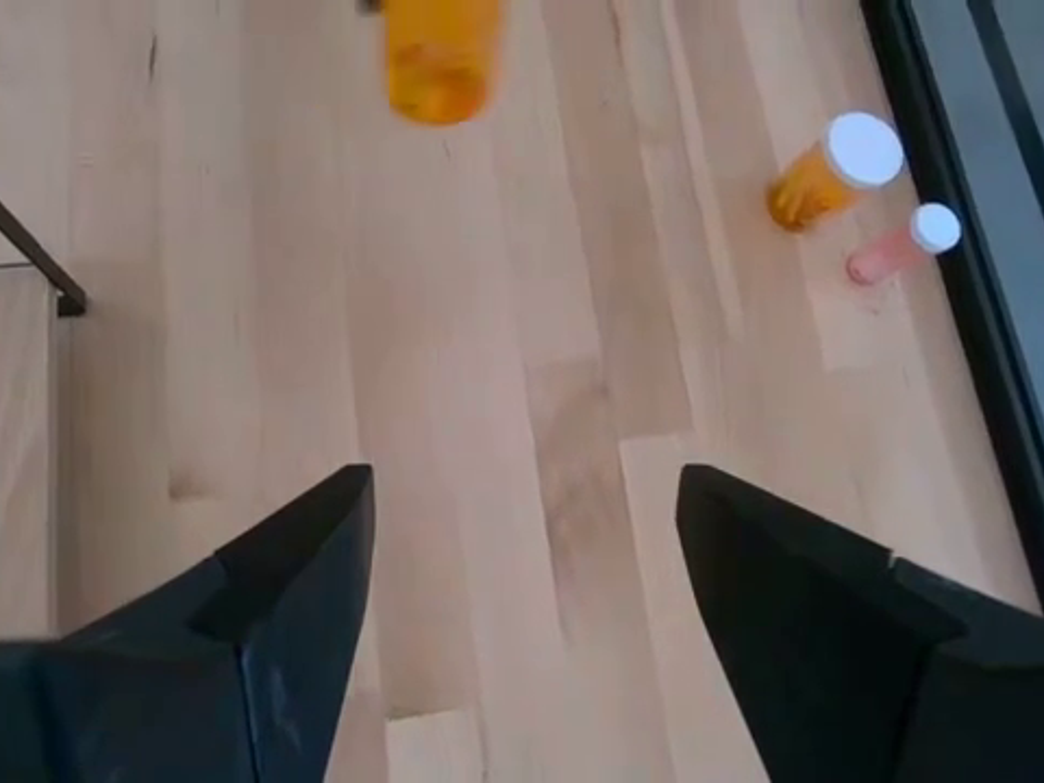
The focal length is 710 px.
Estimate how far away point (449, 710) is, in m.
0.34
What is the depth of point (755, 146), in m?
0.46
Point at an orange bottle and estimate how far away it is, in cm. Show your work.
Location: (455, 83)
Opposite edges: (386, 61), (494, 61)
Span in the image = 494 - 386 = 108 px
Actual span ≈ 3.5 cm
Depth = focal length * actual span / span in the image = 710 * 3.5 / 108 = 23.0 cm
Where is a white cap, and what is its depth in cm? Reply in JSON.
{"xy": [862, 144], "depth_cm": 38.6}
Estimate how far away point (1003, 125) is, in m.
1.62
